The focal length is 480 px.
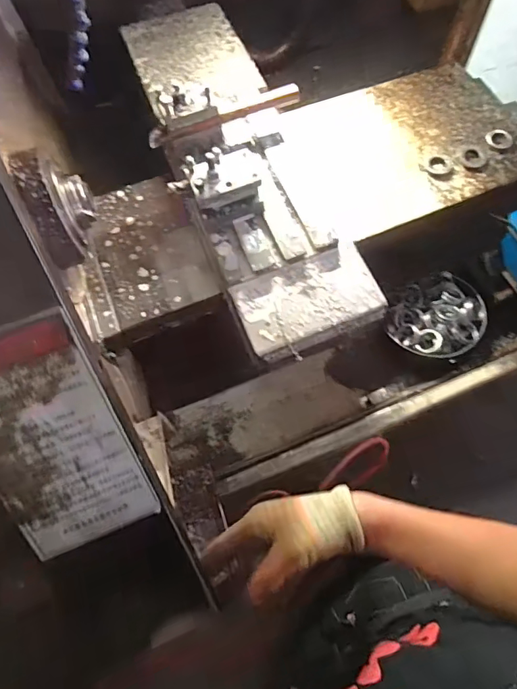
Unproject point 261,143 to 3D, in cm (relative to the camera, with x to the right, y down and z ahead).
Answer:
(0.5, -33.6, 76.2)

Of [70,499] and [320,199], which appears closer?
[70,499]

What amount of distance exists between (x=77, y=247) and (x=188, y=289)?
7.88 inches

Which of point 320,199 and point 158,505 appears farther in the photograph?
point 320,199

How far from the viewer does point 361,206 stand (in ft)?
2.774

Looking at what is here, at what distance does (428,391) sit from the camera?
2.640ft

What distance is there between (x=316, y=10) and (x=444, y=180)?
650 millimetres

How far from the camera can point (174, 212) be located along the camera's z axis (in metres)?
0.830

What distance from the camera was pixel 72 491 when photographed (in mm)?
357

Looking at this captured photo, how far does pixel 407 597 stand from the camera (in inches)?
23.23

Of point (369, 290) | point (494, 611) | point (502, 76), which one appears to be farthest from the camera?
point (502, 76)

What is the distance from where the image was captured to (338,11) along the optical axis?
111.4 cm

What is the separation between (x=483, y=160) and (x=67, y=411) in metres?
0.806

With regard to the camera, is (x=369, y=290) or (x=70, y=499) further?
(x=369, y=290)

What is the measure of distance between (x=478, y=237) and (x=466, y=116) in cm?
23.6

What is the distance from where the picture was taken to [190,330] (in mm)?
1184

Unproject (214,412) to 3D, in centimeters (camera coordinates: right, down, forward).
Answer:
(-8.2, 12.5, 93.2)

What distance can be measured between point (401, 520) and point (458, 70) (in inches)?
35.80

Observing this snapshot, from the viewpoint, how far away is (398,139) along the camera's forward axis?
85.8 centimetres

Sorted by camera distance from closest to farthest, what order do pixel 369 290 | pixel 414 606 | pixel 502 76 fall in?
pixel 414 606
pixel 369 290
pixel 502 76

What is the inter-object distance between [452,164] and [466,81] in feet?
0.770

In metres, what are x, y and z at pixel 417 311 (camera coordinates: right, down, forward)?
(0.296, -0.064, 0.865)

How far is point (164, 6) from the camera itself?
917 millimetres
